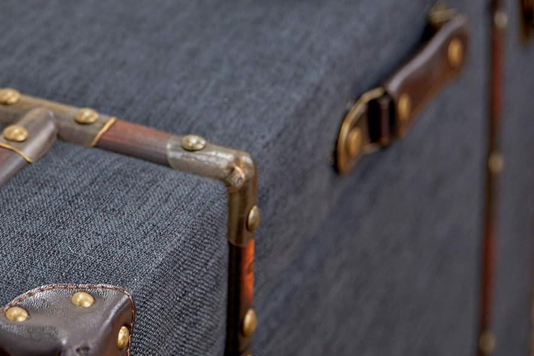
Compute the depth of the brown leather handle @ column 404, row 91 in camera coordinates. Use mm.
Approximately 949 millimeters.
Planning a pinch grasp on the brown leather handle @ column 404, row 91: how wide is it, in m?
Approximately 0.023 meters.
